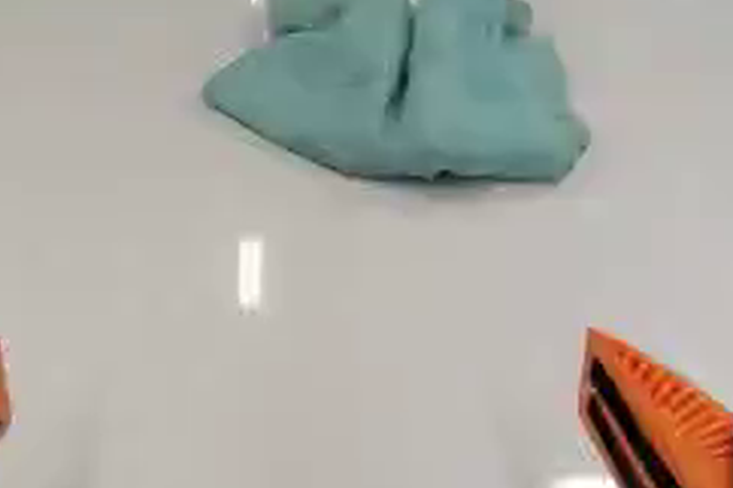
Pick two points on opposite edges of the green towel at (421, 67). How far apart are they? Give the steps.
Physical size ≈ 19.6 cm
Edge pixels: (232, 63), (562, 70)
Size in pixels = √((562 − 232)² + (70 − 63)²) = 330 px
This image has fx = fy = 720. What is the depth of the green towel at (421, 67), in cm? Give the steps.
Depth = focal length × physical size ÷ size in pixels = 720 × 19.6 ÷ 330 = 42.8 cm
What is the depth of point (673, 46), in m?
0.49
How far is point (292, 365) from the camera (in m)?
0.28
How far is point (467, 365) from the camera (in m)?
0.28
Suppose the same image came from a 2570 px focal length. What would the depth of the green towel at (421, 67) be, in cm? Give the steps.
Depth = focal length × physical size ÷ size in pixels = 2570 × 19.6 ÷ 330 = 152.6 cm
